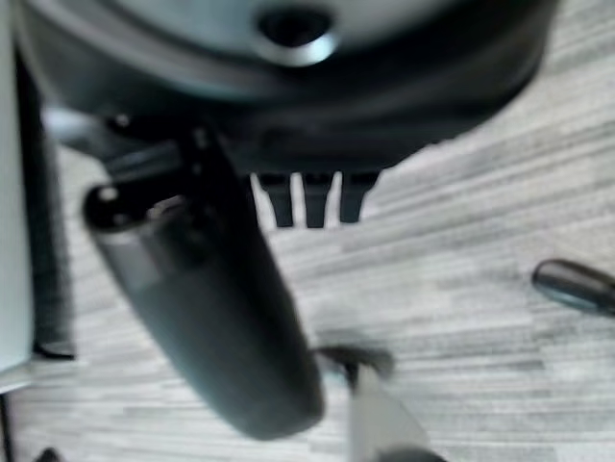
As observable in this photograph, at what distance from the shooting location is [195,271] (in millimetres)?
65

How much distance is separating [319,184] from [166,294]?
82mm

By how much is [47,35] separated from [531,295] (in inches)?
26.80

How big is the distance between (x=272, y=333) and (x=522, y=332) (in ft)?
2.078

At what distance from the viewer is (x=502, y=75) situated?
0.180 ft

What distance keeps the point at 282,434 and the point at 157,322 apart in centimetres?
6.4

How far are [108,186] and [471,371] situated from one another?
0.675 metres

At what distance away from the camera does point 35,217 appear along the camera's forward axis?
1.120 metres

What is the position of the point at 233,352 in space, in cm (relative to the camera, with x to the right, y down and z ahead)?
(-1.9, 3.0, 7.7)

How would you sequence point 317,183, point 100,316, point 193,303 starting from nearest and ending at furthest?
point 193,303 < point 317,183 < point 100,316

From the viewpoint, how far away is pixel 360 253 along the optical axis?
24.66 inches

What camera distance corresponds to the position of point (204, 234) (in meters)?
0.064

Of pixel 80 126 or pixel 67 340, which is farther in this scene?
pixel 67 340

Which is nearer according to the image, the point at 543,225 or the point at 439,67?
the point at 439,67

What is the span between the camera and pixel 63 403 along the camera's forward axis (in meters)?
1.050

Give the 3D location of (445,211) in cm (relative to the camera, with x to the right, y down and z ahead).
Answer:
(27.5, -5.9, 57.5)

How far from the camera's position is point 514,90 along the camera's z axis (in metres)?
0.061

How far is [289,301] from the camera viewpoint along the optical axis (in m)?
0.091

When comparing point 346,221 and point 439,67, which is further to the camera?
point 346,221

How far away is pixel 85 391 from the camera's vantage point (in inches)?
39.23

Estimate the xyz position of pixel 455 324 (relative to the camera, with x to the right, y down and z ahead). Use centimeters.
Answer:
(29.5, 16.5, 57.2)

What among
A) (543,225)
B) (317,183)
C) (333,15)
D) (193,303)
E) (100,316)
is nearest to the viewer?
(333,15)
